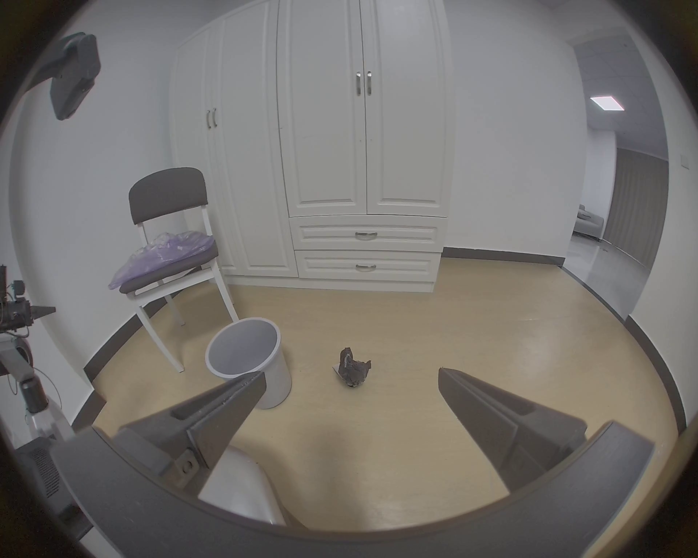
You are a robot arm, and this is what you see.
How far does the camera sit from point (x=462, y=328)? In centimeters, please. It's about 80.4 centimetres away.
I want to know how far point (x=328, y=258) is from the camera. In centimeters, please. Around 102.5 centimetres.
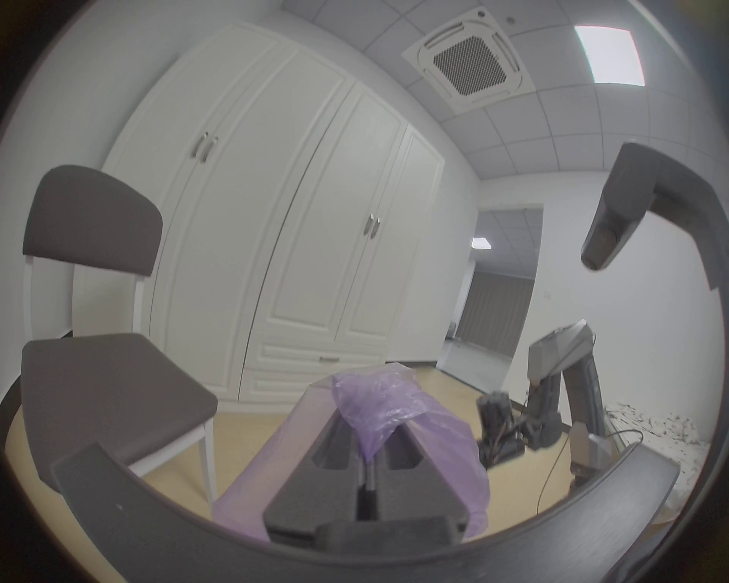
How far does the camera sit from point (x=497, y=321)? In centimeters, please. It's about 500.5 centimetres away.
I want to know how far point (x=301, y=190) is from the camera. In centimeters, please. Around 72.7 centimetres.
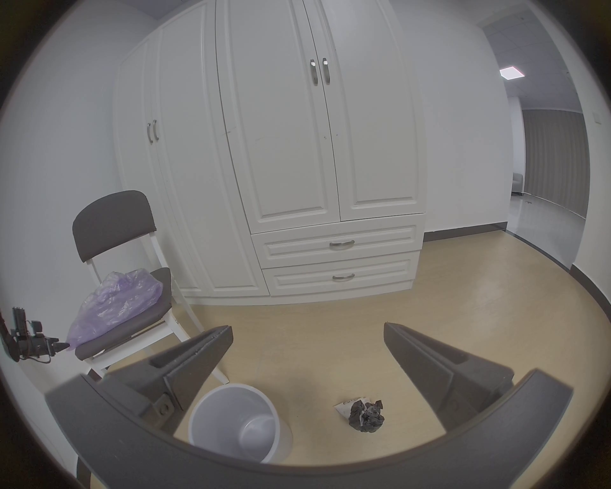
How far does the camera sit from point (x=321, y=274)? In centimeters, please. It's about 79.8 centimetres away.
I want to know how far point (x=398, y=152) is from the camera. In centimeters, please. Around 54.5 centimetres.
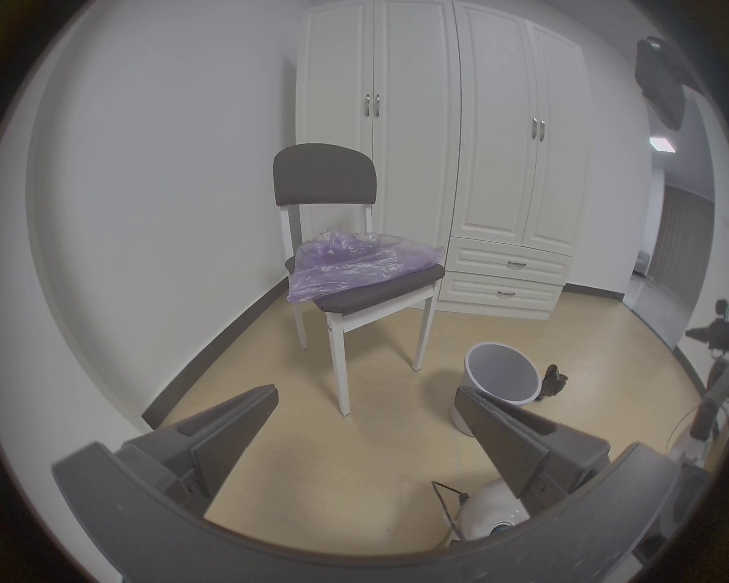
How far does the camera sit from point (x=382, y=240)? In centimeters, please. It's about 60.8 centimetres away.
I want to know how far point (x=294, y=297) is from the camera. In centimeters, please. Around 35.2 centimetres.
